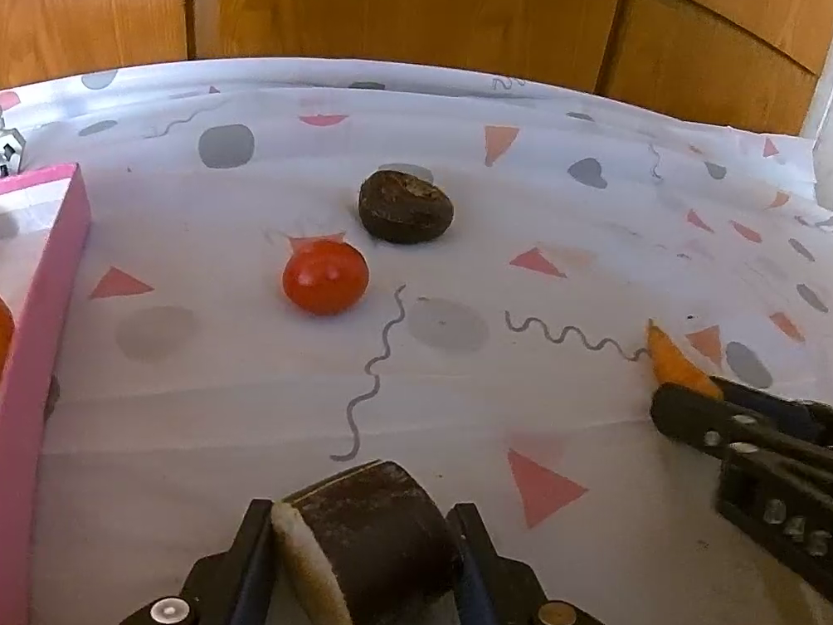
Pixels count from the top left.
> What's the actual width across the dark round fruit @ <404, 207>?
0.043 metres.
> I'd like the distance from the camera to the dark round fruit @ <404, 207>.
0.216 metres.
